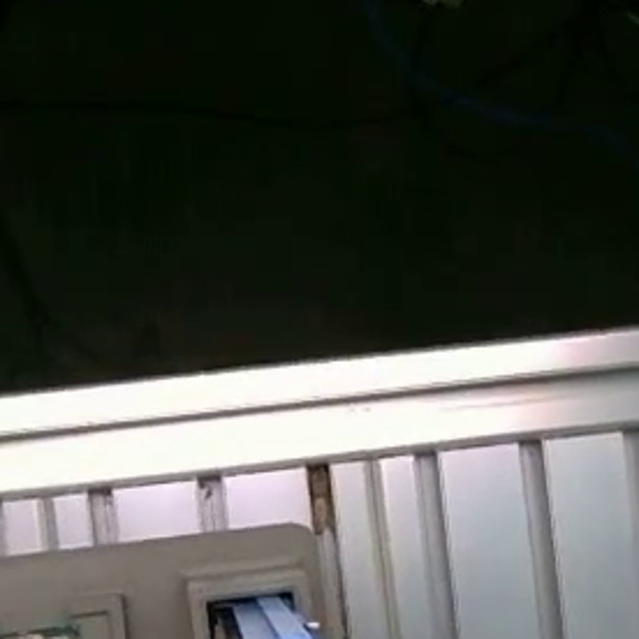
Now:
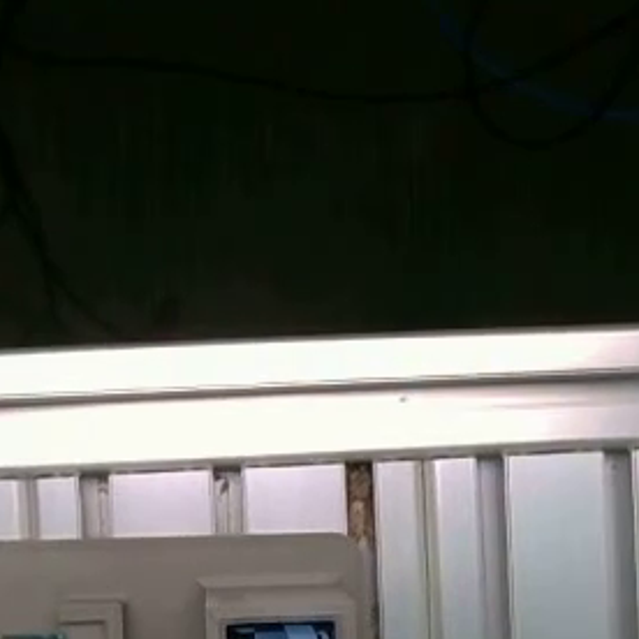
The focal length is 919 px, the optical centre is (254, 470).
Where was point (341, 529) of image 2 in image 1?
[305, 521]
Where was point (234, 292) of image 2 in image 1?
[209, 315]
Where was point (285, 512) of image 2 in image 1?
[259, 511]
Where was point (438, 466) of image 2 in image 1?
[384, 464]
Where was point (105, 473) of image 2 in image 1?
[108, 489]
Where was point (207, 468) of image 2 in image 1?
[193, 479]
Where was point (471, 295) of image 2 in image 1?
[433, 302]
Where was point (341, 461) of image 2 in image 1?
[303, 466]
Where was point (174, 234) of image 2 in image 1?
[149, 264]
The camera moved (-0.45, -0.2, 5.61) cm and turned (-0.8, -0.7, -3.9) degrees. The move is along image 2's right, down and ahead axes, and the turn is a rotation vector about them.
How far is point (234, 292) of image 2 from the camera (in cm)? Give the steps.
In image 1: (209, 315)
Lens distortion: small
Without the rotation = (209, 315) rotated by (0.8, 0.7, 3.9) degrees = (231, 300)
Shift in y = 300 − 292 = 8 px, too small to triangulate
Depth by eye ≈ 109.5 cm
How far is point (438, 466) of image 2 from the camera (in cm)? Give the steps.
In image 1: (384, 464)
Lens distortion: small
Without the rotation = (384, 464) rotated by (0.8, 0.7, 3.9) degrees = (396, 460)
Shift in x = 396 − 438 = -42 px
Pixels from centre = 396 − 254 = 142 px
Depth = (focal length × move right − pixels from centre × move ahead) / shift = (919 × (-0.45) − 142 × 5.61) / (-42) = (-413.55 − 796.62) / (-42) = -1210.17 / (-42) = 28.8 cm
